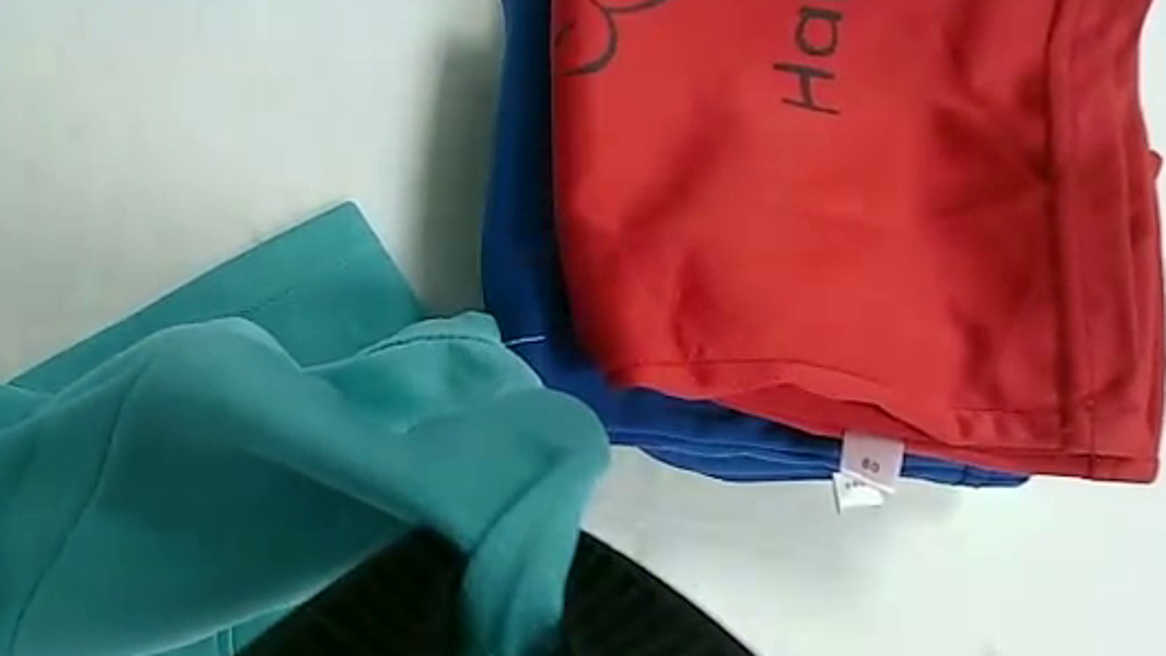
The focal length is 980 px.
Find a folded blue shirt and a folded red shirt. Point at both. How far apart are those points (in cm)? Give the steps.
Folded blue shirt: at (521, 195), depth ~ 25.8 cm
Folded red shirt: at (832, 173), depth ~ 25.5 cm
Offset in the image plane ~ 8.0 cm
Depth offset = 25.8 - 25.5 = 0.3 cm
Distance = sqrt(offset in the image plane**2 + depth offset**2) = sqrt(8.0**2 + 0.3**2) = 8.0 cm
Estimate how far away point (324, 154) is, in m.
0.295
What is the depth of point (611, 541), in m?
0.293
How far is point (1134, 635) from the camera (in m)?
0.325
